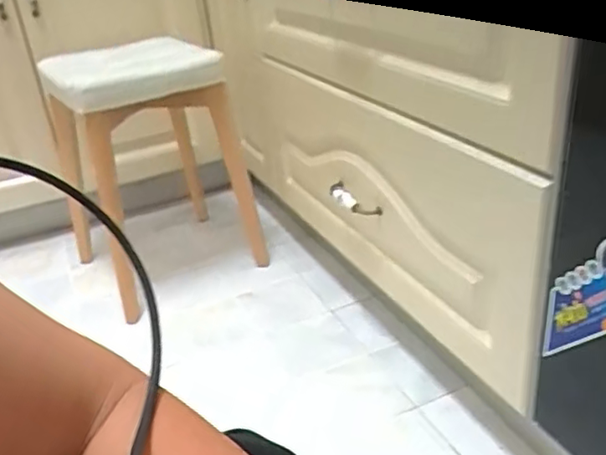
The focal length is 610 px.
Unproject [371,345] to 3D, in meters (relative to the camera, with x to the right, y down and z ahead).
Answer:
(0.127, 0.219, 1.143)

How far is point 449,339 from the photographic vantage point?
0.893m

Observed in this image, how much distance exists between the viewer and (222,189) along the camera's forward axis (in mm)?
1721

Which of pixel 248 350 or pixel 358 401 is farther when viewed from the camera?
pixel 248 350

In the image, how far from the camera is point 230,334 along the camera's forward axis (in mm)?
1298

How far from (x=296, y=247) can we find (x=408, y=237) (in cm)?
59.5

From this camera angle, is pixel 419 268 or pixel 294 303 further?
pixel 294 303

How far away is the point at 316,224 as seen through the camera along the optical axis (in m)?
1.283

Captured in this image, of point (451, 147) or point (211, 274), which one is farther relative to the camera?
point (211, 274)

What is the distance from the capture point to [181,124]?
1595mm

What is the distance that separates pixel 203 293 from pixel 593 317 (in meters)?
0.956

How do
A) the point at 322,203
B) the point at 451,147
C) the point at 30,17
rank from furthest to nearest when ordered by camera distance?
the point at 30,17
the point at 322,203
the point at 451,147

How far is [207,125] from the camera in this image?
1.569 m

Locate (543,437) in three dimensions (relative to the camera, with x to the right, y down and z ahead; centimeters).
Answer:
(30.0, 26.2, 76.3)

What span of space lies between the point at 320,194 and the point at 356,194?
0.705 ft

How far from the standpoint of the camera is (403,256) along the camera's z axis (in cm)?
96.5

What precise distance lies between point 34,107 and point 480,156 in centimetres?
111.0

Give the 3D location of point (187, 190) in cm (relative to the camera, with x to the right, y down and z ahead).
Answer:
(-31.9, -10.3, 168.9)

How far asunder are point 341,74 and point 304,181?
36.5 centimetres

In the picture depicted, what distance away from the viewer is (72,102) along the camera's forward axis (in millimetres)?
1143

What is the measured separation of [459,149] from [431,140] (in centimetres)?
7.3

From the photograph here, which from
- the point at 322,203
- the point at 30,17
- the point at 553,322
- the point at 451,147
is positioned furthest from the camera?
the point at 30,17

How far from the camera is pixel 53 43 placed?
135.2cm
